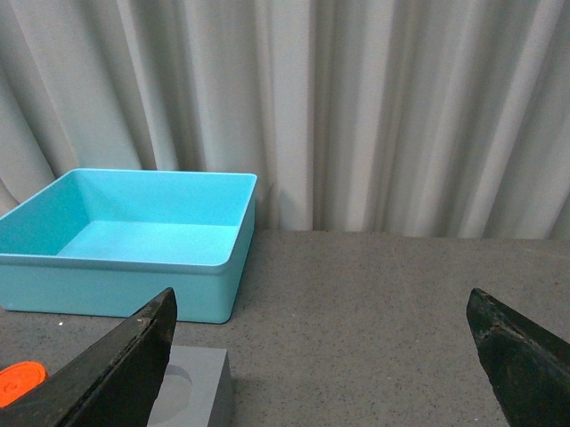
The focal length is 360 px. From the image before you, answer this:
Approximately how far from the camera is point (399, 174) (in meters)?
0.615

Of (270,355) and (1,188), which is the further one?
(1,188)

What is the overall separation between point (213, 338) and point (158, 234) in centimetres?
25.3

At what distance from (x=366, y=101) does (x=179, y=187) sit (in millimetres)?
329

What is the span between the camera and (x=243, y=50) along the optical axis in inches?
20.01

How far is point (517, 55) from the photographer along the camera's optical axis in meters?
0.484

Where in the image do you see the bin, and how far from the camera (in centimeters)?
(117,288), 40.9 centimeters

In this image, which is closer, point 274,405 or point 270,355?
point 274,405

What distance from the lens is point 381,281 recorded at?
505 millimetres

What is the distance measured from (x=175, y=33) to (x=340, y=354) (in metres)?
0.495

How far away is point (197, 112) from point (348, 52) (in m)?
0.246

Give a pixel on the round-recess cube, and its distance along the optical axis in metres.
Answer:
[191,391], 0.281 metres

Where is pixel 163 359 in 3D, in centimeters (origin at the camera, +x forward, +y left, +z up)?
(9.0, 3.1, -3.6)

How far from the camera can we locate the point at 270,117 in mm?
565

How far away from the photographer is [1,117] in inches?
20.83

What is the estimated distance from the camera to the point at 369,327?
0.432 m

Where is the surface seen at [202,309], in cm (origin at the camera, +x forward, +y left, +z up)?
(42.0, 9.9, -10.8)

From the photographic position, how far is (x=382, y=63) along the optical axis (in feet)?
1.593
